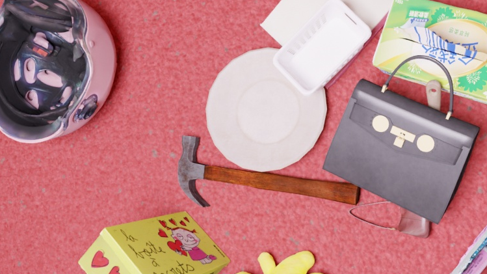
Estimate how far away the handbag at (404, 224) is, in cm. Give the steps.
Endpoints: (349, 209), (430, 228)
Actual size ≈ 12.1 cm
Size in pixels = √((430 − 349)² + (228 − 209)²) = 83 px
Focal length ≈ 600 px
Distance from the camera = focal length × actual size / size in pixels = 600 × 12.1 / 83 = 87.5 cm
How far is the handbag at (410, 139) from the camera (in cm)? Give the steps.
Endpoints: (440, 61), (376, 194)
Actual size ≈ 19.3 cm
Size in pixels = √((440 − 376)² + (194 − 61)²) = 148 px
Distance from the camera = focal length × actual size / size in pixels = 600 × 19.3 / 148 = 78.2 cm
